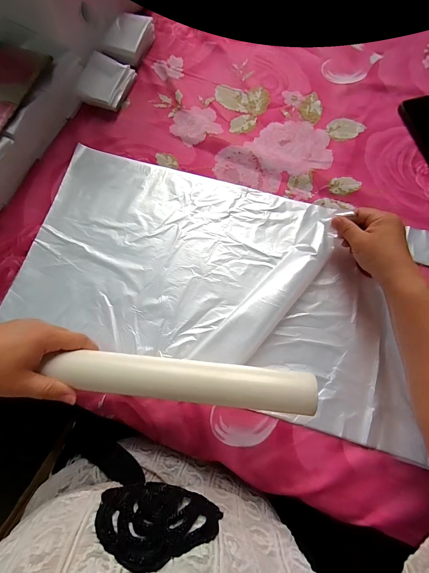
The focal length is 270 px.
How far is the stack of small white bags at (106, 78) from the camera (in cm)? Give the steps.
Endpoints: (115, 60), (94, 106)
Real size: about 8.6 cm
Size in the image = sqrt((115 - 94)^2 + (106 - 60)^2) = 51 px
Depth = focal length * real size / size in the image = 270 * 8.6 / 51 = 45.5 cm
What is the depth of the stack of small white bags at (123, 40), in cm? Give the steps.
Endpoints: (146, 15), (120, 62)
Real size: about 9.9 cm
Size in the image = sqrt((146 - 120)^2 + (62 - 15)^2) = 54 px
Depth = focal length * real size / size in the image = 270 * 9.9 / 54 = 49.5 cm
